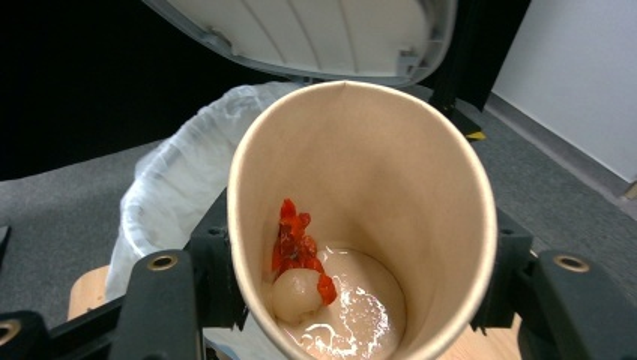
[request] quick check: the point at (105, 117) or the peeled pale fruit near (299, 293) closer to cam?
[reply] peeled pale fruit near (299, 293)
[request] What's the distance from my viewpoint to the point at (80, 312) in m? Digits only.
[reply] 0.414
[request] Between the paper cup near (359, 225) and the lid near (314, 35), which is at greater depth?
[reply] lid
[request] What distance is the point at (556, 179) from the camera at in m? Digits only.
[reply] 1.334
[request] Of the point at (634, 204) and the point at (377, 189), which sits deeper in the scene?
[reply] point at (634, 204)
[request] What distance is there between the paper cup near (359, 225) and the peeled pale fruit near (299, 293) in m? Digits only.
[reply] 0.057
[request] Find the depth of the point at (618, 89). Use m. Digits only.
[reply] 1.148
